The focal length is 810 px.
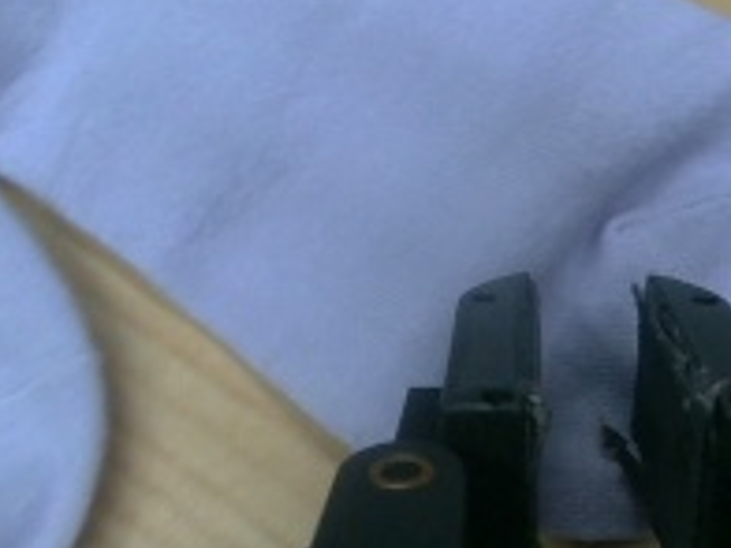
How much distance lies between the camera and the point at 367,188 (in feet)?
0.353

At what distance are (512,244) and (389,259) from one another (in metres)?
0.016

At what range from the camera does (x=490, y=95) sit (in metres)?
0.111

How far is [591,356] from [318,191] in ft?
0.135

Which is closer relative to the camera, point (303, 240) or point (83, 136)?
point (303, 240)

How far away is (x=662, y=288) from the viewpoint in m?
0.088

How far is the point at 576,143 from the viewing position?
0.105m

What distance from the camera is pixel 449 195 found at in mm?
104

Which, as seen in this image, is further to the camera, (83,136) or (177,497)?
(83,136)

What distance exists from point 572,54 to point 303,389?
6.0 cm

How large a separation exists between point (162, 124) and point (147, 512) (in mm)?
59

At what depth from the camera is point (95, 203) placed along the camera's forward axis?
0.133 metres

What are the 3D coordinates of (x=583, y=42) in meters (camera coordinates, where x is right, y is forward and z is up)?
(0.031, 0.114, 0.033)

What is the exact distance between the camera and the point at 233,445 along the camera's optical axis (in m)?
0.115

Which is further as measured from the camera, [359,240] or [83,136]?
[83,136]

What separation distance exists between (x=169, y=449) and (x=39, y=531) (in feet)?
0.063

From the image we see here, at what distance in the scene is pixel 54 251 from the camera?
5.18 inches

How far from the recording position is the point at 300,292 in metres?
0.114

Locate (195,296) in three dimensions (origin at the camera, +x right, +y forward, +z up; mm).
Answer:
(-24, 124, -3)

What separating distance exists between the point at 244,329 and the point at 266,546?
1.20 inches

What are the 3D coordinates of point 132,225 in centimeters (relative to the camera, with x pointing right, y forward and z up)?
(-3.4, 13.0, 0.7)
